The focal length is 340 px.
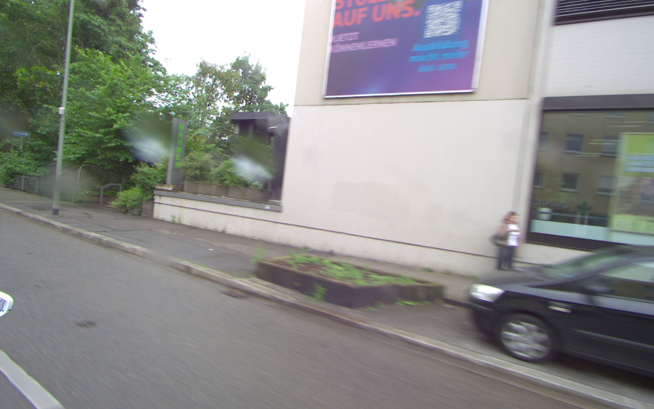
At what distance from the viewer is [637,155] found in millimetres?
6732

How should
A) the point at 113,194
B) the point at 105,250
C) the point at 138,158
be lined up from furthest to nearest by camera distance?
1. the point at 138,158
2. the point at 113,194
3. the point at 105,250

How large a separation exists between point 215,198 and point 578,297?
10.4 metres

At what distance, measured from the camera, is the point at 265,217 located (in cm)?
1062

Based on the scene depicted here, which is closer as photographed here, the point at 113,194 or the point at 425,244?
the point at 425,244

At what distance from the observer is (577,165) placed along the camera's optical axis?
12036mm

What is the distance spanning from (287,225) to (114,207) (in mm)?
8563

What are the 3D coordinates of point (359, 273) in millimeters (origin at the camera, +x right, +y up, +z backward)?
(588, -1095, -6441)

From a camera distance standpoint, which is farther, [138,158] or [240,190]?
[138,158]

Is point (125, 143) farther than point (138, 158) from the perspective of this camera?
No

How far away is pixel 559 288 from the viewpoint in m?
3.82

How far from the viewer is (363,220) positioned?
30.0 feet

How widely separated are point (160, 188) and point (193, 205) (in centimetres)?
193

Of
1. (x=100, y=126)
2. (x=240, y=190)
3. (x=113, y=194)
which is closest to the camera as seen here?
(x=240, y=190)

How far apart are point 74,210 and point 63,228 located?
4.63 m

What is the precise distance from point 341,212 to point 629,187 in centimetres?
632

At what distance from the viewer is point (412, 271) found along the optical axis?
814 centimetres

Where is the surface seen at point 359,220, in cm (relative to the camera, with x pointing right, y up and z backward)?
(84, -17, -921)

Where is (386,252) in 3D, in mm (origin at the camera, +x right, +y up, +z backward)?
(1529, -969, -8794)

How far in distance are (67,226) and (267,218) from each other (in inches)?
223

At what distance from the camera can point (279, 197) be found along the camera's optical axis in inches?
438

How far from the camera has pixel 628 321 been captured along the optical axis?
11.3 ft

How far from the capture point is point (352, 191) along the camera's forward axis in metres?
9.31
